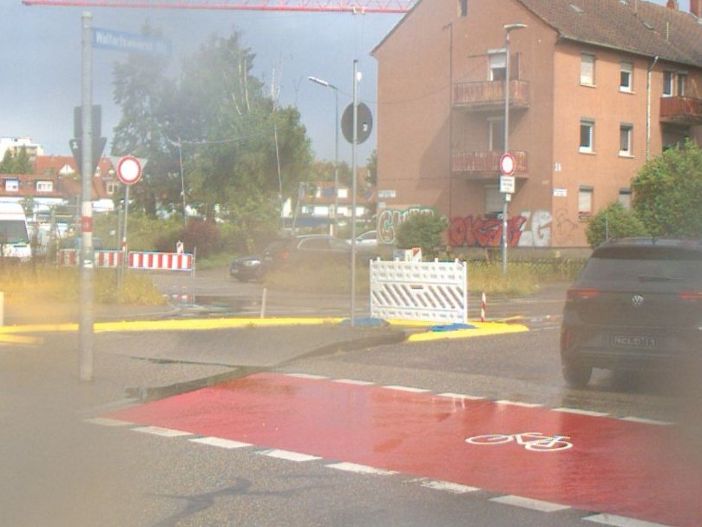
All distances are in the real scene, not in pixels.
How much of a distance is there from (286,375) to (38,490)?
7008mm

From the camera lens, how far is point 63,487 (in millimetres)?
8546

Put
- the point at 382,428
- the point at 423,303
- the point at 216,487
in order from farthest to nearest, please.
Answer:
the point at 423,303, the point at 382,428, the point at 216,487

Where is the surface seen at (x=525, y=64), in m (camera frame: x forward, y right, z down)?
(59.25, 7.33, -7.98)

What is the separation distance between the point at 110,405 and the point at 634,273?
213 inches

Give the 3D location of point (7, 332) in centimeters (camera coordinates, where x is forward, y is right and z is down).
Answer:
(2105, -520, 99)

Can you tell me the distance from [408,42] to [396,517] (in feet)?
185

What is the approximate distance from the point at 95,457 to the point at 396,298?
14716 millimetres

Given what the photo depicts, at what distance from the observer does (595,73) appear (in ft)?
200

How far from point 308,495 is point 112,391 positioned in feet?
18.2

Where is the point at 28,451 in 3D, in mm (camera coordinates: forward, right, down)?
(9688, -2247, 1240)

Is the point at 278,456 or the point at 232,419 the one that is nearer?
the point at 278,456

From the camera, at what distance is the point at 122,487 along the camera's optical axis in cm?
837

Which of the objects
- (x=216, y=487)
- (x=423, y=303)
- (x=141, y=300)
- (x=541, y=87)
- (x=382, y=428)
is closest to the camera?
(x=216, y=487)

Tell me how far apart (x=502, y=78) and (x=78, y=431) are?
5448 centimetres

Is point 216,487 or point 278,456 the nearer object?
point 216,487

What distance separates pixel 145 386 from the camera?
14155mm

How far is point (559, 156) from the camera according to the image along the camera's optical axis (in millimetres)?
58767

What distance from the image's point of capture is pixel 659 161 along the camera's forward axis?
197 feet

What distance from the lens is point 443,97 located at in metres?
62.0

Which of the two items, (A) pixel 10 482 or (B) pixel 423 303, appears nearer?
(A) pixel 10 482

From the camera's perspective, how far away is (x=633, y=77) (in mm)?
63696

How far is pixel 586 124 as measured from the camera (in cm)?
6090
